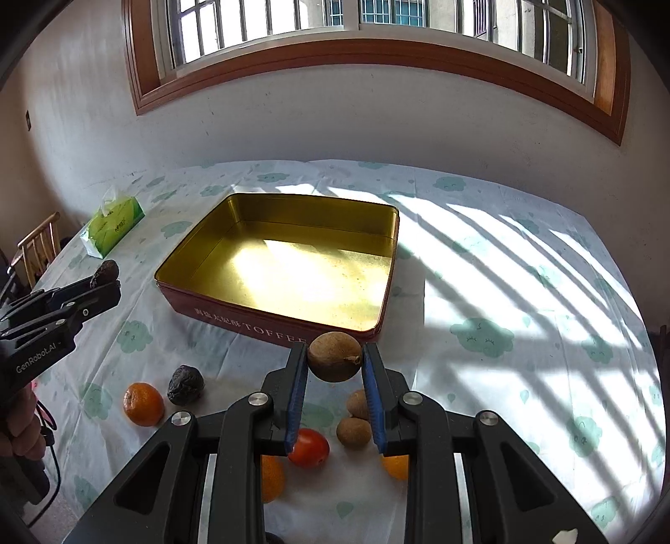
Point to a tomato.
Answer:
(309, 448)

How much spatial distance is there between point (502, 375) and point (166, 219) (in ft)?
1.837

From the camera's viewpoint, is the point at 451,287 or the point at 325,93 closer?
the point at 451,287

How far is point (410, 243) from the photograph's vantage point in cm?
31.7

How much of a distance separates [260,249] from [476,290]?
0.267m

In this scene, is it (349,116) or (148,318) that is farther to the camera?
(349,116)

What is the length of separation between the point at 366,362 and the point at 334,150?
2.048ft

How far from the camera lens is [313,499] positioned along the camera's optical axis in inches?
5.41

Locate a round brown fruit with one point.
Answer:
[335,356]

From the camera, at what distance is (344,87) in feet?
1.562

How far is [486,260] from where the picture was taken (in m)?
0.293

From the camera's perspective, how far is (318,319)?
0.246 m

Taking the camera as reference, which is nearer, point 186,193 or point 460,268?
point 460,268

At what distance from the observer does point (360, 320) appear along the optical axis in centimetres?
24.3

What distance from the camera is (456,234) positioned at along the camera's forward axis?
0.329 metres

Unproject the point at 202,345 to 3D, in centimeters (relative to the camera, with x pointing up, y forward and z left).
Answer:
(-6.1, 22.9, 13.0)

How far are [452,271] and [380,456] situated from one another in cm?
21.6

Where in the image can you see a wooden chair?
[38, 247]

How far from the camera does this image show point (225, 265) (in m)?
0.303

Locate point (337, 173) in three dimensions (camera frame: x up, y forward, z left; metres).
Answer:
(0.210, 0.459, -0.007)
